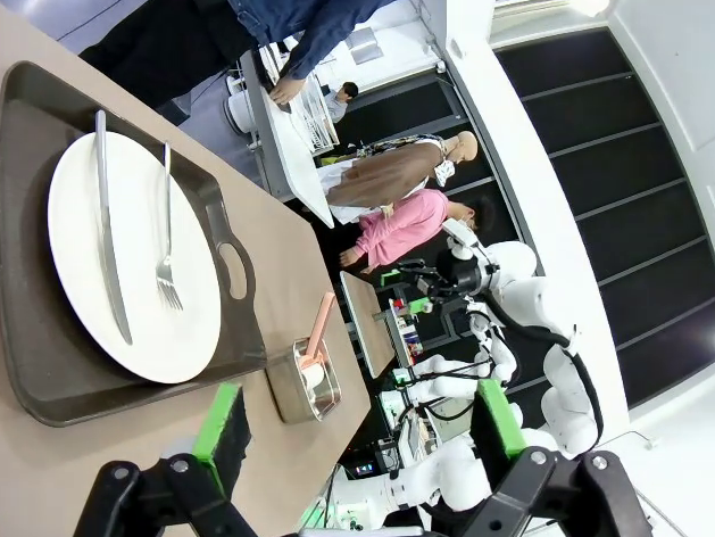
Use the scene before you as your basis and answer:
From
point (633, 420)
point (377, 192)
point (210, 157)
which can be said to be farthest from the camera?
point (633, 420)

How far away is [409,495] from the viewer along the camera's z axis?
0.940 metres

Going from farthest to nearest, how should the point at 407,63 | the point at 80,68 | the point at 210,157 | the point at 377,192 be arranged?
the point at 407,63, the point at 377,192, the point at 210,157, the point at 80,68

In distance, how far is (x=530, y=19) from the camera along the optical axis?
183.06 inches

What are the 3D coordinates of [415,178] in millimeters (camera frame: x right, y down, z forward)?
(306, -477, 2133)

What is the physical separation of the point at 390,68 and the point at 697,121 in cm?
394.1

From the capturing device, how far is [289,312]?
79.2 cm

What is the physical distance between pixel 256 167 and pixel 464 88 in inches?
118.93

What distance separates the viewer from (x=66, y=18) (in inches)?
48.15

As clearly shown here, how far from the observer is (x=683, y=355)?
386.5cm

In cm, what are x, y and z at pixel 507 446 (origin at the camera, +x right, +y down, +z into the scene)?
(4.3, 5.1, 10.6)

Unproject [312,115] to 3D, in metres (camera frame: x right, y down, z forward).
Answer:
(-0.234, -0.790, 2.030)

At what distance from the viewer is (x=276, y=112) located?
1.441 m

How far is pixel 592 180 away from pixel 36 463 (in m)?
5.313

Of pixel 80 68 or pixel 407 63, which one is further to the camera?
pixel 407 63

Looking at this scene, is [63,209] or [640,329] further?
[640,329]

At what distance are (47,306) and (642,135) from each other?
5.914 m

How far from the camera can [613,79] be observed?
4442mm

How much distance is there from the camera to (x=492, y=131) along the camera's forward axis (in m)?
4.655

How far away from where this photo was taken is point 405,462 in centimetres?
196.7

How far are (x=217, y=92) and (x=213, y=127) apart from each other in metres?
0.588

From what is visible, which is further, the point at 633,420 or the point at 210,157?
the point at 633,420

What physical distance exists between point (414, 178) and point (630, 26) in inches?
185.15
